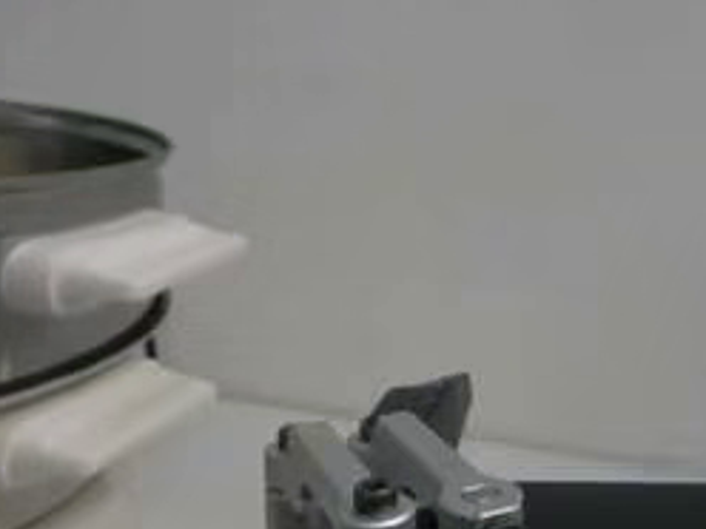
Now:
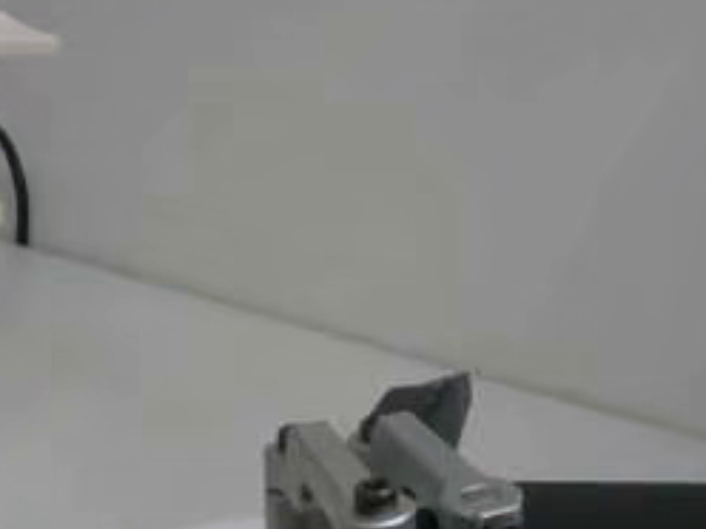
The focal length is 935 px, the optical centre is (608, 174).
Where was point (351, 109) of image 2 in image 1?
[436, 226]
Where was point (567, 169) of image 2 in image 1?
[639, 255]
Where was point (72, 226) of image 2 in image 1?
[194, 362]
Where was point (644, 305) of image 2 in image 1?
out of view
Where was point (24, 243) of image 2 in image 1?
hidden
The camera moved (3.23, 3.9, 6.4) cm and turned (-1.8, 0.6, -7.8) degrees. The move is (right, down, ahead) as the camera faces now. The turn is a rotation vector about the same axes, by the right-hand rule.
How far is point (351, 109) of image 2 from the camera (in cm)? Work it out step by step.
Same point in image 1: (436, 226)
Lens distortion: small
Without the rotation = (436, 226) rotated by (1.8, -0.6, 7.8) degrees = (423, 172)
Parallax in x = 423 - 351 = 72 px
Pixels from centre = 423 - 608 = -185 px
Depth = (focal length · move right - pixels from centre · move ahead) / parallax = (935 · 3.23 - (-185) · 6.4) / 72 = (3020.05 - (-1184)) / 72 = 4204.05 / 72 = 58.4 cm
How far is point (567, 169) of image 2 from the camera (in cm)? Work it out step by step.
Same point in image 1: (639, 255)
Lens distortion: small
Without the rotation = (639, 255) rotated by (1.8, -0.6, 7.8) degrees = (620, 228)
Parallax in y = 228 - 169 = 59 px
Pixels from centre = 228 - 174 = 54 px
Depth = (focal length · move down - pixels from centre · move ahead) / parallax = (935 · 3.9 - 54 · 6.4) / 59 = (3646.5 - 345.6) / 59 = 3300.9 / 59 = 55.9 cm
